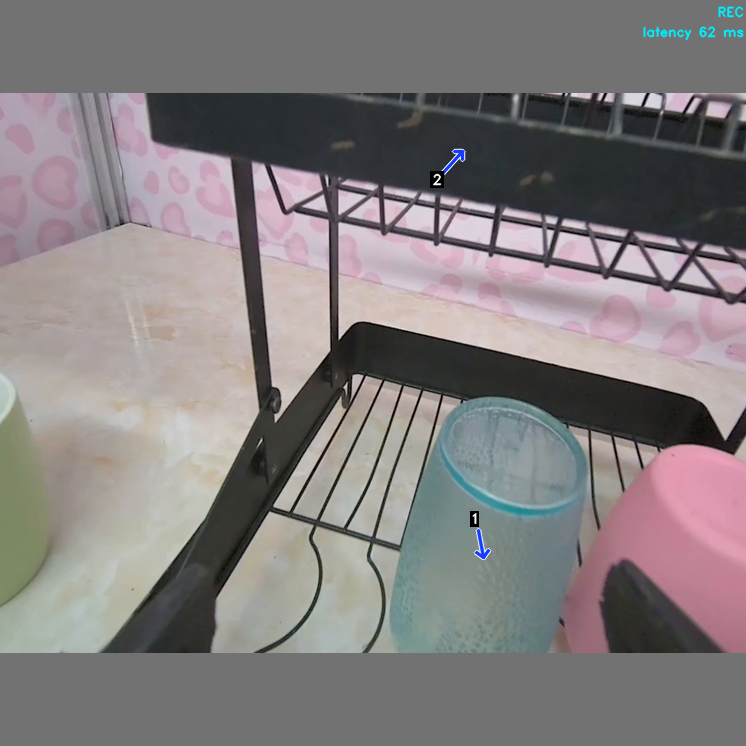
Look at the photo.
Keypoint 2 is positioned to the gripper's right.
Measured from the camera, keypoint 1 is 16.3cm away.
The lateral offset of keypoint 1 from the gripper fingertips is 3.0cm to the right.
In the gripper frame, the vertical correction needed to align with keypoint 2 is 7.6cm up.
